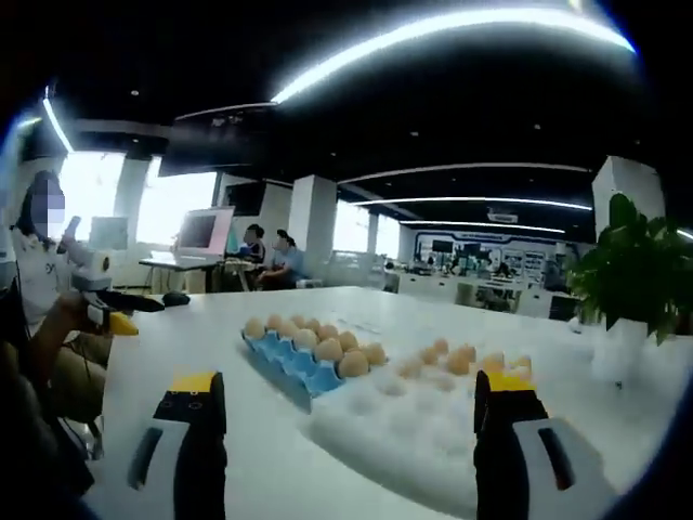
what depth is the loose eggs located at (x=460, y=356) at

0.289 meters.

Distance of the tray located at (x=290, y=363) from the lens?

0.282 meters.

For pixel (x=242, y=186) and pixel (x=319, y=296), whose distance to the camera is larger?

Pixel (x=242, y=186).

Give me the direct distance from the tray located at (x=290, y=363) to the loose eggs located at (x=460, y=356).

0.242 meters.

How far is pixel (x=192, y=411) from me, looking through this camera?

0.063 meters.

